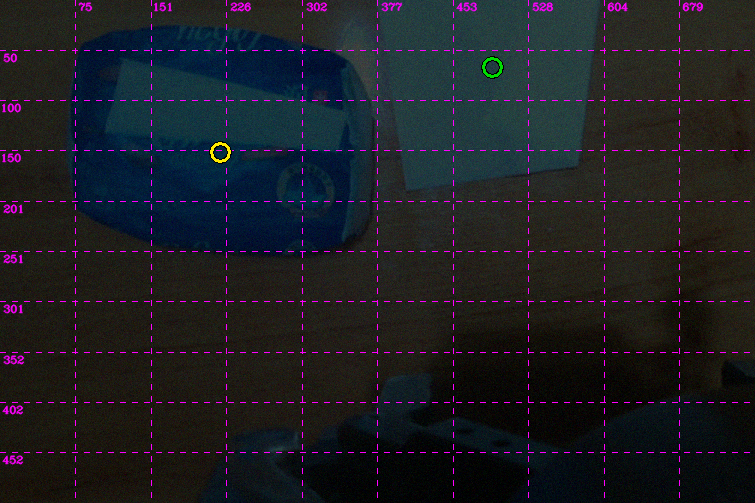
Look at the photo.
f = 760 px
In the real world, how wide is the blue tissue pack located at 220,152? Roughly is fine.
15 centimeters
